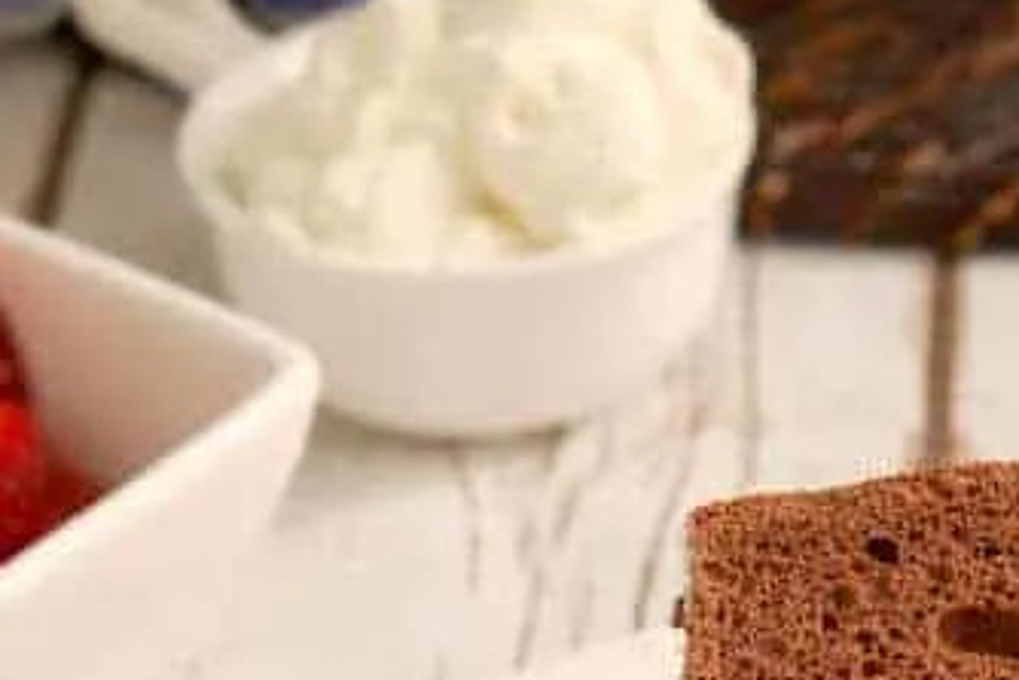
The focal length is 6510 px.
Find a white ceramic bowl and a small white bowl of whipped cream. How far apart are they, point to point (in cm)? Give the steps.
White ceramic bowl: pixel (456, 312), depth ≈ 89.7 cm
Small white bowl of whipped cream: pixel (459, 166), depth ≈ 89.9 cm
Gap in the image plane ≈ 2.0 cm
Depth gap = 89.9 − 89.7 = 0.2 cm
Distance = √(gap in the image plane² + depth gap²) = √(2.0² + 0.2²) = 2.0 cm
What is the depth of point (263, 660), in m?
0.881
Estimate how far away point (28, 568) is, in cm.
80.9
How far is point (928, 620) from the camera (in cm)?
77.2
